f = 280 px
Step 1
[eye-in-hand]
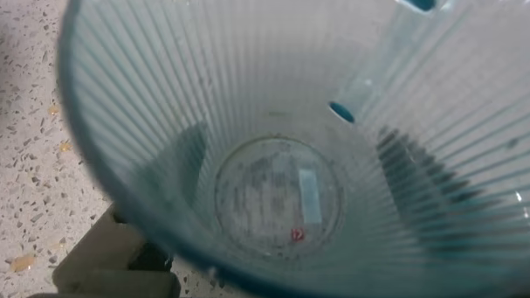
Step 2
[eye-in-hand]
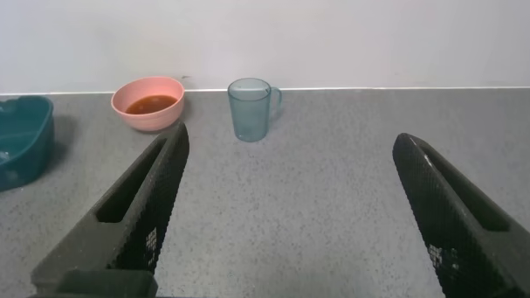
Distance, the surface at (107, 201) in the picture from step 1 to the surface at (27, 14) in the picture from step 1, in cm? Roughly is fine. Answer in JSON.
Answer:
{"result_cm": 14}
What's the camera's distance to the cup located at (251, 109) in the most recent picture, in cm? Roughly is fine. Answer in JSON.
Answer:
{"result_cm": 53}
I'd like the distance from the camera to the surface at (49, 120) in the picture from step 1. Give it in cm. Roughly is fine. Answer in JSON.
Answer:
{"result_cm": 15}
